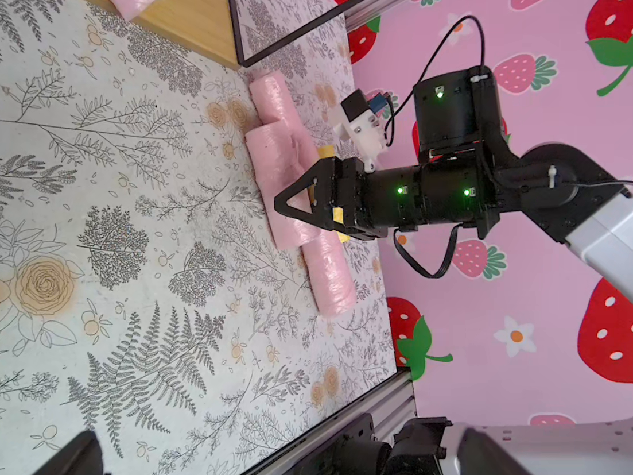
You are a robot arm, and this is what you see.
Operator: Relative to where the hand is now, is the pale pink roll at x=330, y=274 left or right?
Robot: Looks like right.
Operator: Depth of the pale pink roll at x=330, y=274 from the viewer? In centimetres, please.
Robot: Around 50.9 cm.
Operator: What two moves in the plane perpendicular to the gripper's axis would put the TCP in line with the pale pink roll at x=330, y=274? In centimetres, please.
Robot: Move 5.5 cm right and 19.5 cm down.
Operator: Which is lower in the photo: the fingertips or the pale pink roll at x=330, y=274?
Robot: In the photo, the fingertips appear lower than the pale pink roll at x=330, y=274.
